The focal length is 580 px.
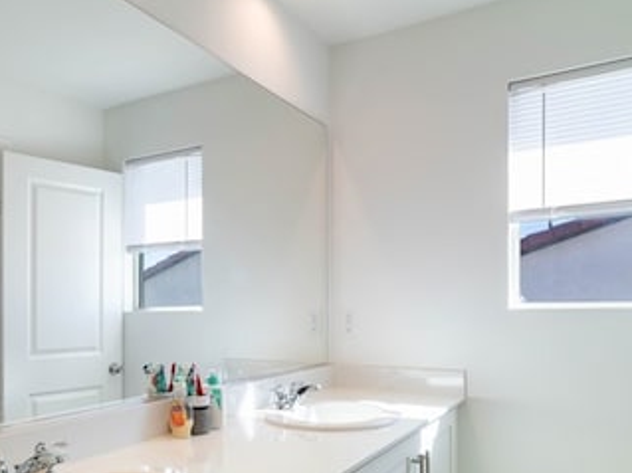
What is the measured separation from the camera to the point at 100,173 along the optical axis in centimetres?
159

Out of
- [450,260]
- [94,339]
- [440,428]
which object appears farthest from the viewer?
[450,260]

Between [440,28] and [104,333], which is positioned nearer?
[104,333]

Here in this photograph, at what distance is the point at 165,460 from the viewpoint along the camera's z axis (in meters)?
1.33

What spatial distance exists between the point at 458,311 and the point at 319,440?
38.9 inches

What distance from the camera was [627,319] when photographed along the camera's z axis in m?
2.14

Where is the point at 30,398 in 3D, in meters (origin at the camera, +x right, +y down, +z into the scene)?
(-0.68, 0.38, 1.27)

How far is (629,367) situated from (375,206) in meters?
1.10

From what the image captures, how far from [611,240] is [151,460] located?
1787mm

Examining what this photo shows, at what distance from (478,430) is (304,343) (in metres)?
0.77

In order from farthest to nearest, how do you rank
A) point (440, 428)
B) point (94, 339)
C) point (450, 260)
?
point (450, 260) → point (440, 428) → point (94, 339)

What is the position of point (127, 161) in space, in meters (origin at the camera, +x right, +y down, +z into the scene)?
(-0.56, -0.22, 1.69)

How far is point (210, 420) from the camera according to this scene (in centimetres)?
168

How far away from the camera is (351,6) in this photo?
2439 mm

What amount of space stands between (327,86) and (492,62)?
682 millimetres

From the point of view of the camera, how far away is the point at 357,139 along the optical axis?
8.73 feet

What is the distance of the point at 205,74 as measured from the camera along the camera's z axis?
1.95 m

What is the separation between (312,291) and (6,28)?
5.19ft

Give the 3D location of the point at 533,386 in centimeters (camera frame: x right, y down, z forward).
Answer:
(79, 57, 224)

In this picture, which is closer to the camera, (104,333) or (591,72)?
(104,333)

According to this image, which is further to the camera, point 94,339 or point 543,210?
point 543,210

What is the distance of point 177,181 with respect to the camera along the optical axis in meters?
1.89

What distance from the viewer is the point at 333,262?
2.64 meters
